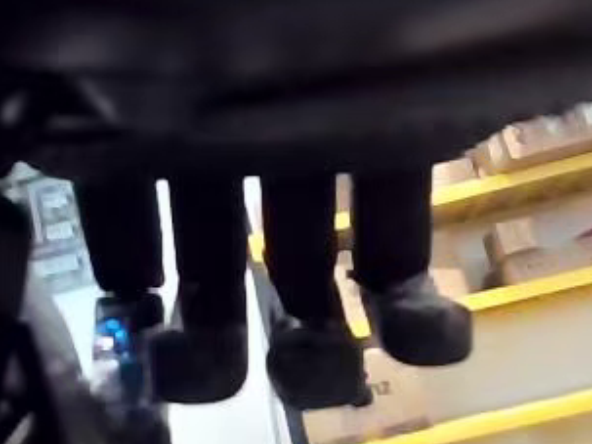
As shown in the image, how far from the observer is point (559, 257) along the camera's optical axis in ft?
5.870

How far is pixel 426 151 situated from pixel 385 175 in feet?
0.122

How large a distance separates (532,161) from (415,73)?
1.820 metres

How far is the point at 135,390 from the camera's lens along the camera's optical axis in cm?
10.3

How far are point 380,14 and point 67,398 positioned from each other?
6.0cm

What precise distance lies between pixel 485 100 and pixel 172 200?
6.3cm

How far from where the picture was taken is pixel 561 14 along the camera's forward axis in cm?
5.6

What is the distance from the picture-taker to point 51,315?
85 mm

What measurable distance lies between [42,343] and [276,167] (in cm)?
4.1

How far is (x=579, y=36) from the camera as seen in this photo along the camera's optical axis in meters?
0.058

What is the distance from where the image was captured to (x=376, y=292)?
0.412 feet

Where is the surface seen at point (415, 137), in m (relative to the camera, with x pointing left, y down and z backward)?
(-0.013, -0.009, -0.069)

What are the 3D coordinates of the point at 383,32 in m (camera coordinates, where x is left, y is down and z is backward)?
(-0.007, -0.016, -0.054)

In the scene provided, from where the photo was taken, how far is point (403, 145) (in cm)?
7.1

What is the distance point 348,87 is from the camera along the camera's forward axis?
0.059m

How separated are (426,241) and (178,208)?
0.165ft

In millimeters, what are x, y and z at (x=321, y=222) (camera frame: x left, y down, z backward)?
(-5, 0, -117)

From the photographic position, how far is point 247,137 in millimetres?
65
